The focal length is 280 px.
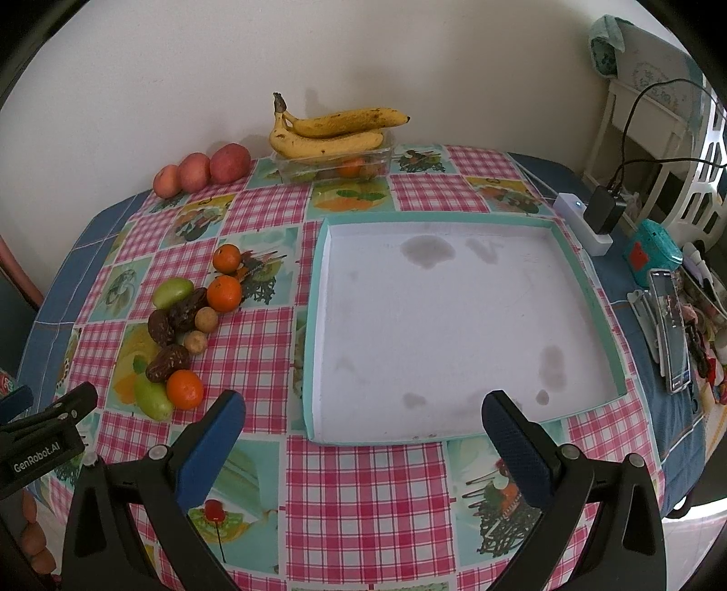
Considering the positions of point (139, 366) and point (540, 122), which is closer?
point (139, 366)

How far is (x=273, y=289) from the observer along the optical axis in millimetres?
287

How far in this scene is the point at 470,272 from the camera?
27.9 cm

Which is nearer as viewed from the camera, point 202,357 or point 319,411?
point 319,411

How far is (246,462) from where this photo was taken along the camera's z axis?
0.625ft

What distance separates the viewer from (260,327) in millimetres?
261

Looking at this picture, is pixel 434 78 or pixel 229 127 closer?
pixel 434 78

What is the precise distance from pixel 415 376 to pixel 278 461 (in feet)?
0.43

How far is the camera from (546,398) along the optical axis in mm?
202

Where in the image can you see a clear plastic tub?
[331, 167]

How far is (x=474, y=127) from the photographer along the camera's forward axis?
1.419 ft

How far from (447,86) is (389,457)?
57.3 cm

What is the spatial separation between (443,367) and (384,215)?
0.17 m

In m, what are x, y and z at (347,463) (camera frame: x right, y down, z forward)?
(-0.011, 0.115, 0.190)

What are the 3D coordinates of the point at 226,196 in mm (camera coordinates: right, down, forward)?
(-227, -195, 400)

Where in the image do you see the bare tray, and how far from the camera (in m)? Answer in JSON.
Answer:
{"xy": [582, 279], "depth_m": 0.241}

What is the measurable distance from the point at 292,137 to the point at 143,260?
299mm

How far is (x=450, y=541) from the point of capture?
0.15m

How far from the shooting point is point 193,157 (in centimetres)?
39.2
